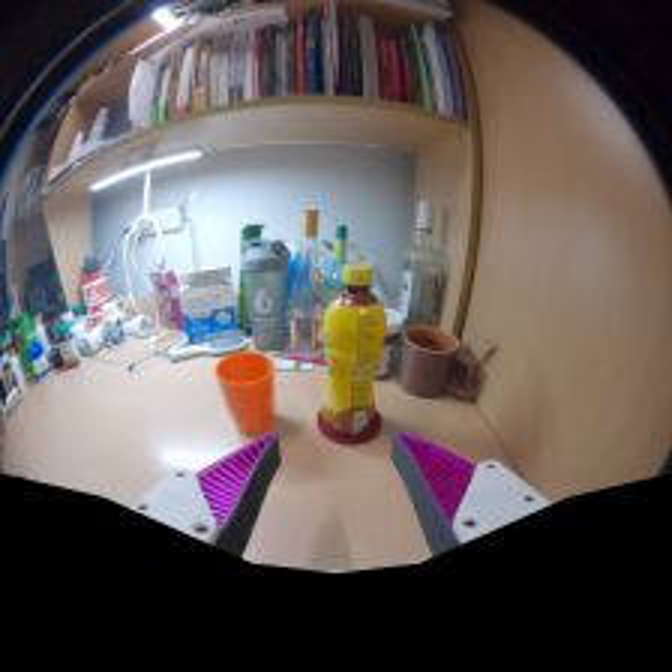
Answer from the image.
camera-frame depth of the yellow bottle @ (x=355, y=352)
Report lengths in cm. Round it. 26
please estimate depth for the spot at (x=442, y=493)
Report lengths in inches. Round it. 3
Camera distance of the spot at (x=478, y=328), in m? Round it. 0.39
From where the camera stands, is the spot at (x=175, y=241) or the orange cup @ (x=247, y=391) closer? orange cup @ (x=247, y=391)
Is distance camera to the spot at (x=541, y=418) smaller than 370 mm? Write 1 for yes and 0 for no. 1
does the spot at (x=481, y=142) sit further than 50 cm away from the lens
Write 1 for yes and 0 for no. 0
